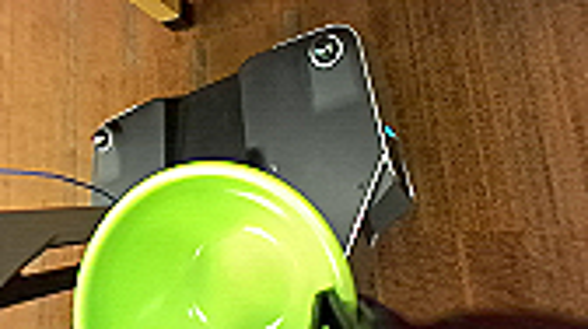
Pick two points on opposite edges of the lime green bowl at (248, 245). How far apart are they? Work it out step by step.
Physical size: about 12.4 cm
Edges: (89, 245), (337, 245)
Apparent size = 337 - 89 = 248 px
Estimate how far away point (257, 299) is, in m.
0.168
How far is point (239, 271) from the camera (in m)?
0.173
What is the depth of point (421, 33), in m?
0.729
